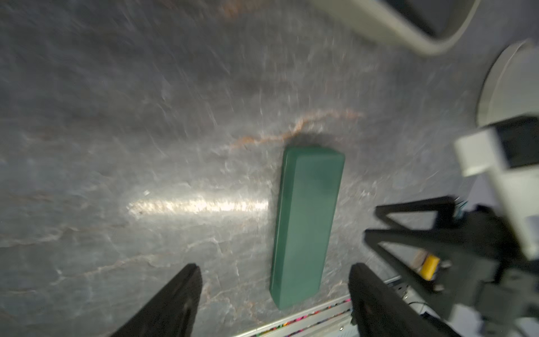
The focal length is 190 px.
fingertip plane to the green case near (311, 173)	117 mm.
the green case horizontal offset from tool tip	Right 43 mm.
